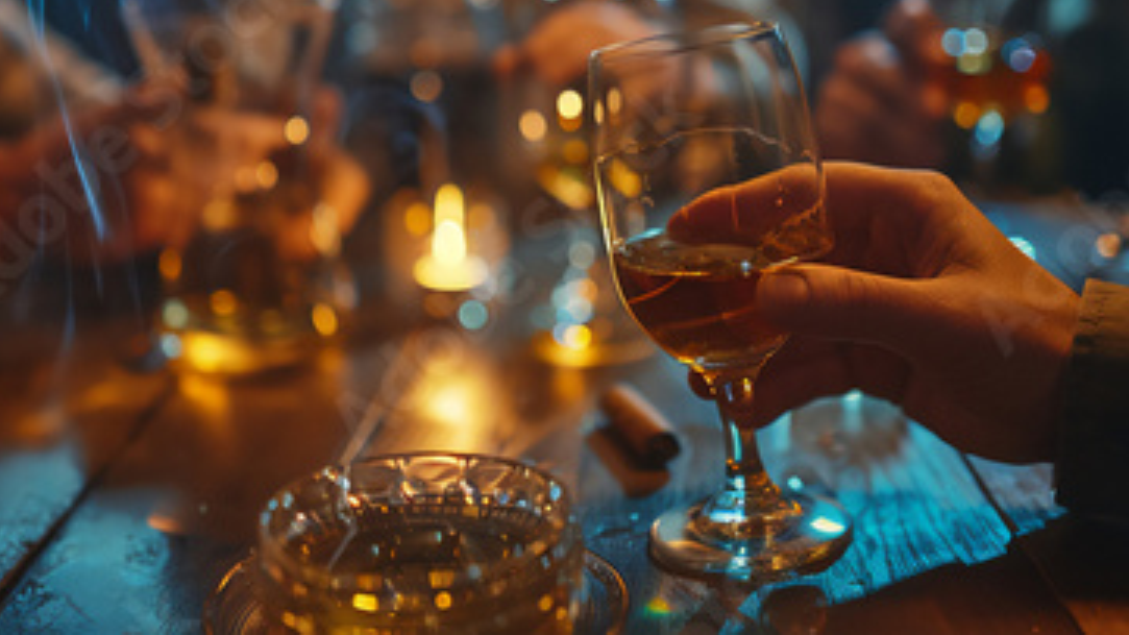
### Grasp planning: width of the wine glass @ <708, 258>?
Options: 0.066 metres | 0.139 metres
0.066 metres

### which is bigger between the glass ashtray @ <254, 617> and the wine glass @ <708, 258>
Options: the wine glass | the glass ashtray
the wine glass

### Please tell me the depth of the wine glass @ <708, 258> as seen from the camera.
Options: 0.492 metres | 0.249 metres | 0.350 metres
0.492 metres

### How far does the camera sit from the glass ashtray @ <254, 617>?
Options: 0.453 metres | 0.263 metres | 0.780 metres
0.453 metres

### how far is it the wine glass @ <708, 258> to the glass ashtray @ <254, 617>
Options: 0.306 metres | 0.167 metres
0.167 metres

